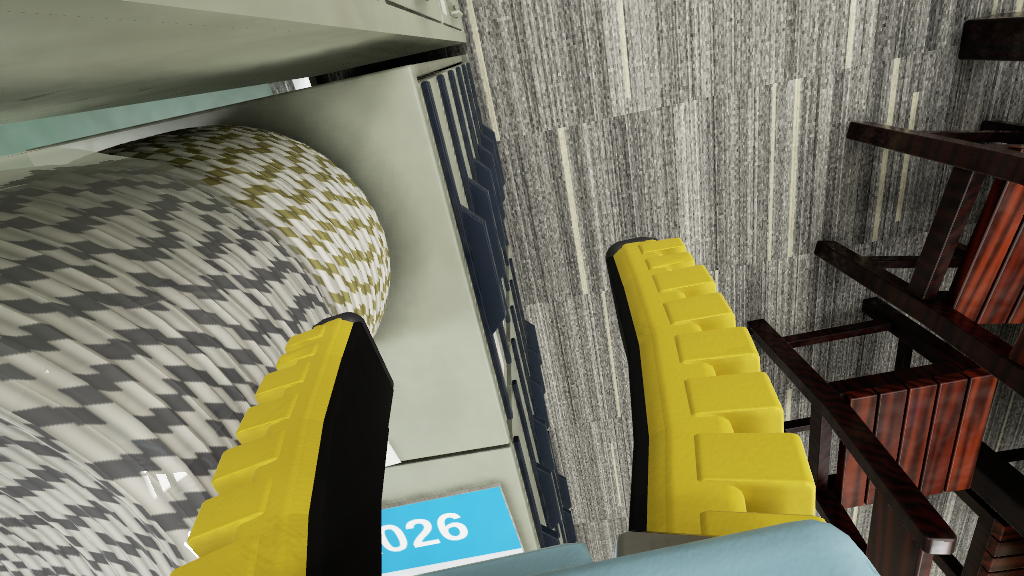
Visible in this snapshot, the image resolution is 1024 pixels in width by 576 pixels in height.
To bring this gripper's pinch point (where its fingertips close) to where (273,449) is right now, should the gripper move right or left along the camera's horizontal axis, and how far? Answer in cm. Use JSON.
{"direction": "left", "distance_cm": 3.9}

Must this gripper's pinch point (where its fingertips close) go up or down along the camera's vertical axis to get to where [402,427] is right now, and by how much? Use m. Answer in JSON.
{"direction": "down", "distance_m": 0.166}

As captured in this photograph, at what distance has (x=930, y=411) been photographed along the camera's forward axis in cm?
121.9

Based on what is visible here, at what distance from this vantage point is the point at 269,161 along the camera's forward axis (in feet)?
1.26

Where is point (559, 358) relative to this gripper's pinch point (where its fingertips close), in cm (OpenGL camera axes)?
(16.0, -21.9, -149.1)

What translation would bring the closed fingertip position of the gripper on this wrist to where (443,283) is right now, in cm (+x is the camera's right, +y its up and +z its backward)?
(-7.0, 1.6, -40.8)

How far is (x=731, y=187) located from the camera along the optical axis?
1.39 meters

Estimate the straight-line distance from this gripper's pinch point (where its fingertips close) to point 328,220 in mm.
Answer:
289

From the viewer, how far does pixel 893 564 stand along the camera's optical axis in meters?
1.03

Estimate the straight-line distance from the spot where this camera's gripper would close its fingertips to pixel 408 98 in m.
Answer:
0.39

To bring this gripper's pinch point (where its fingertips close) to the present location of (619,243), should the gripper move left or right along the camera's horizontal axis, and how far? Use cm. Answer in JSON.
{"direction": "right", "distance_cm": 3.3}

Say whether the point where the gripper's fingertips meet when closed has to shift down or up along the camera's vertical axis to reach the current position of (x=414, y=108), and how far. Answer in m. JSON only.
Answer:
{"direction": "up", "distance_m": 0.180}

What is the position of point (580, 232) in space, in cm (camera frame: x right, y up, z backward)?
(19.8, 16.0, -144.3)

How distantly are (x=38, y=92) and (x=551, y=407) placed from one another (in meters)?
1.59

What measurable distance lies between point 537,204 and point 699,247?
49.7 cm

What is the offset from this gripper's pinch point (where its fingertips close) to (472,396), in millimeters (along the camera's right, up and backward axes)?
(-43, -122, -475)

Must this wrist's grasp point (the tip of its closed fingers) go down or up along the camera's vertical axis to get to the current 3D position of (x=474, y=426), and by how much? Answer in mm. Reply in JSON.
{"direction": "down", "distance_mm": 165}

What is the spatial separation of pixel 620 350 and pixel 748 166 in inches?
26.06

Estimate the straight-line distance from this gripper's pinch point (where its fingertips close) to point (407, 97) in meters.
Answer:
0.39

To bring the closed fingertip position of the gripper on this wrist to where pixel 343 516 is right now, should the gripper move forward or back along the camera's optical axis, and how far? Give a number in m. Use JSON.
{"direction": "back", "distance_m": 0.053}
